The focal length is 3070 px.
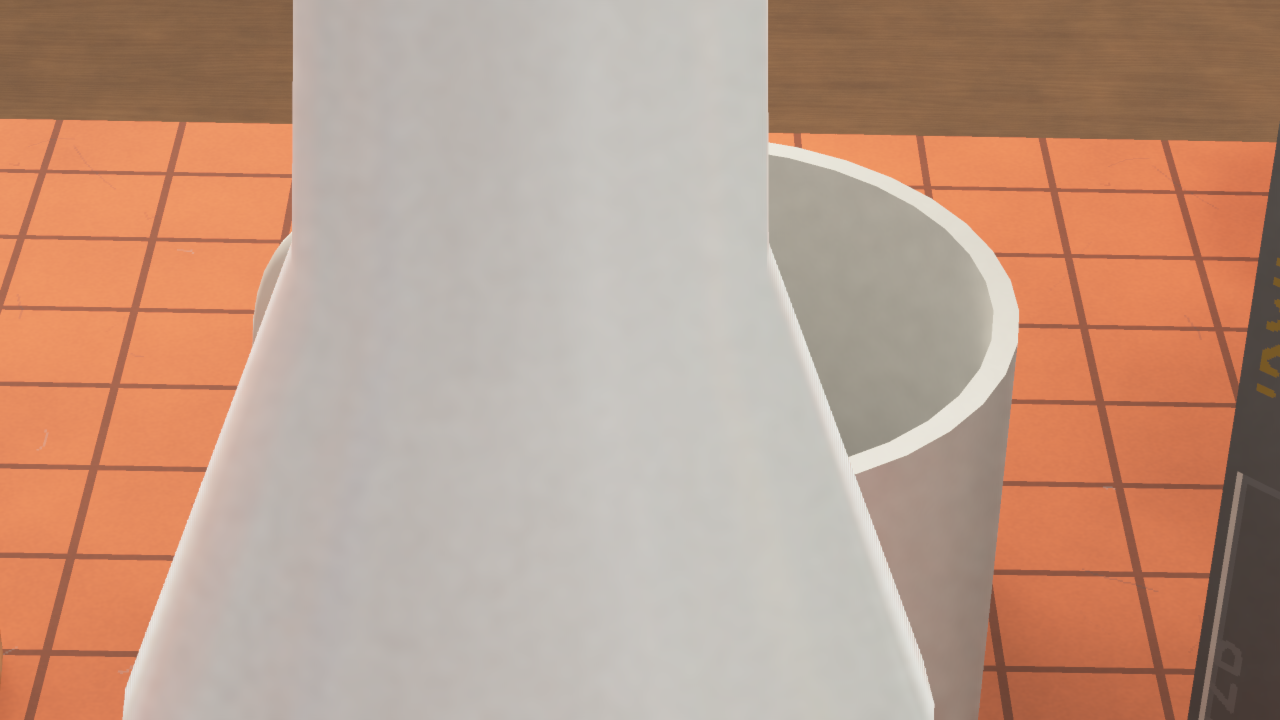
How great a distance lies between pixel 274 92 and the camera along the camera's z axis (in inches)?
73.55

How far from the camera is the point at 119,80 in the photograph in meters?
1.877

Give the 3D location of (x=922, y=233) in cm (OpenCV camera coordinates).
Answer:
(3.5, -1.6, 37.8)

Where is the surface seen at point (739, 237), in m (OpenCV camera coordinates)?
(0.006, -0.008, 0.196)

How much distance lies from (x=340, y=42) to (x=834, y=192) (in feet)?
0.671

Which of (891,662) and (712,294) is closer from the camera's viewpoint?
(712,294)

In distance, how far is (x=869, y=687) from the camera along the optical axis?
21.3 centimetres

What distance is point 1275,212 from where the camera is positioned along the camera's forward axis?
0.357m

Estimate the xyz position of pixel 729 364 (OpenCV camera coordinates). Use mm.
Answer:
(6, 0, 199)

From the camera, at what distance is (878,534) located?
0.337 meters

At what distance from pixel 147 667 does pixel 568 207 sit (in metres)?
0.055

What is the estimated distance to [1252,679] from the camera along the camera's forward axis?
390 millimetres

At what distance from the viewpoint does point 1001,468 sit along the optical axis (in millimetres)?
359

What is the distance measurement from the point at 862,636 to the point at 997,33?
1.768m

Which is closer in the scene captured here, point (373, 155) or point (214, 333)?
point (373, 155)

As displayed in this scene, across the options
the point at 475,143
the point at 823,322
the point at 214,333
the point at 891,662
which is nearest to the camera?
the point at 475,143

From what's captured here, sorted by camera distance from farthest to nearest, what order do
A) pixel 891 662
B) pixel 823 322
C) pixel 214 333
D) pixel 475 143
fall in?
pixel 214 333, pixel 823 322, pixel 891 662, pixel 475 143

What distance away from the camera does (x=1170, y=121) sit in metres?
1.861

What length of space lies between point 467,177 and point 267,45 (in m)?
1.757

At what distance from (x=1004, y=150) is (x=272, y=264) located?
20.9 cm

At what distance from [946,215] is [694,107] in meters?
0.192

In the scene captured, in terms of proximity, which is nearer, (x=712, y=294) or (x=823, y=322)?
(x=712, y=294)

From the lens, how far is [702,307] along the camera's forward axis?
195 mm
